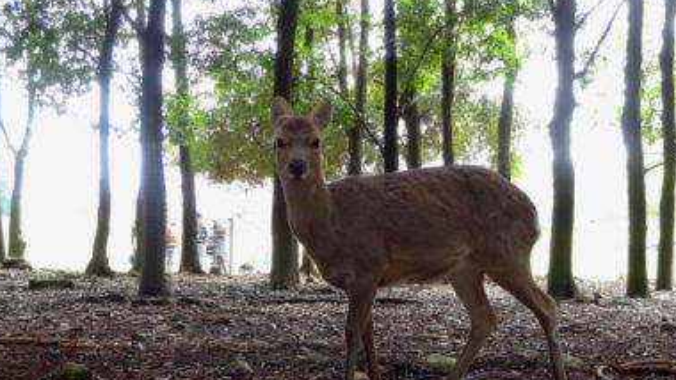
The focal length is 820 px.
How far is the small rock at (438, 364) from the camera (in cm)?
616.4
